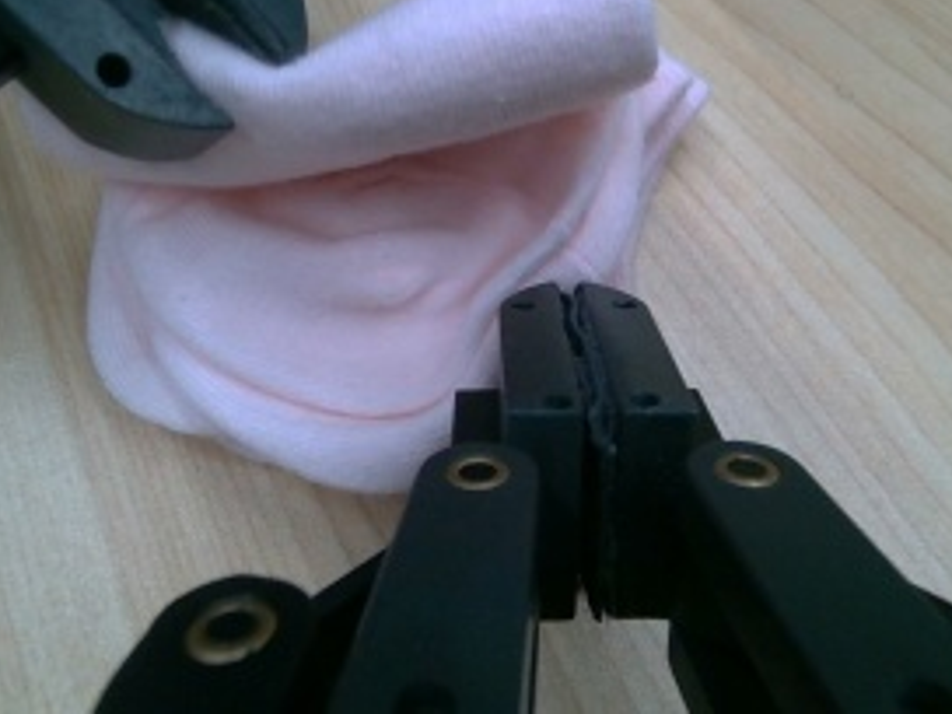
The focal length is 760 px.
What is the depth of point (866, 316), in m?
0.130
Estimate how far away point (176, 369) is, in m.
0.101
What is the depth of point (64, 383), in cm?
11.2
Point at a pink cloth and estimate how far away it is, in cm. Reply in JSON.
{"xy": [428, 176], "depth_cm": 10.8}
